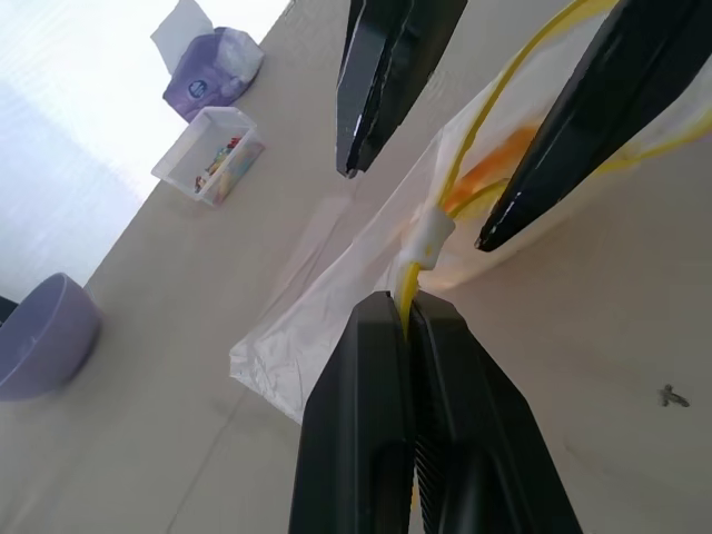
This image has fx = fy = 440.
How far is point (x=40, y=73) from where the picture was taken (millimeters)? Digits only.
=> 686
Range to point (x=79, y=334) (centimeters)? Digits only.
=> 43.3
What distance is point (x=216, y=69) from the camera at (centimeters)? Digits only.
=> 57.9
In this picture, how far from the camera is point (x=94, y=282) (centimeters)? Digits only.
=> 55.8
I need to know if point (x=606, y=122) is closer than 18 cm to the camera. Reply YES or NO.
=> YES
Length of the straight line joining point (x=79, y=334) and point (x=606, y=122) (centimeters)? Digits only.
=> 48.6
